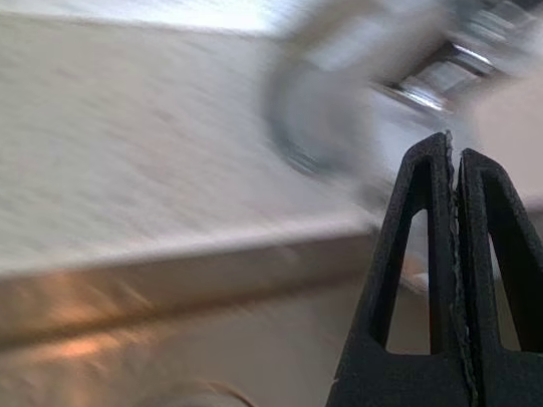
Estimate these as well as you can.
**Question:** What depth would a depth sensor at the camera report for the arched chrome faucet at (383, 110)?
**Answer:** Close to 24.1 centimeters.

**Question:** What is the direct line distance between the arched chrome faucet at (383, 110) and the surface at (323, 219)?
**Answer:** The distance is about 6.3 centimeters.

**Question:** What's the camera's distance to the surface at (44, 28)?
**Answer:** Looks like 25.2 centimeters.

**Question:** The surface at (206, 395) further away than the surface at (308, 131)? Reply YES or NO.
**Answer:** YES

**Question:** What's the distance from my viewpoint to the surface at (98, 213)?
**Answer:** The depth is 24.1 centimeters.

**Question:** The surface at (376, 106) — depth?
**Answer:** Close to 24.2 centimeters.

